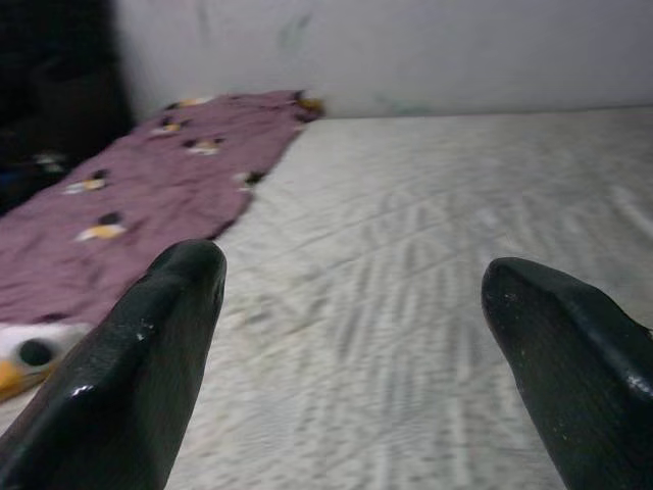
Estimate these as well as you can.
Input: Identify whichever of point 392,345 and point 323,300 lies farther from the camera.
Output: Point 323,300
Input: Could you estimate how far point 221,426 is from the camera, in inches?
Output: 18.6 in
Input: Which is farther from the spot the photo was taken from, point 63,194 or point 202,253?
Output: Point 63,194
Input: Please determine how far apart point 63,194 and point 221,426 are. [inches]
Output: 36.1 in
Input: Point 571,457 — depth, in inches?
Output: 2.7 in
Input: Could you estimate how far point 365,381 is from the camera, in inches?
Output: 19.8 in
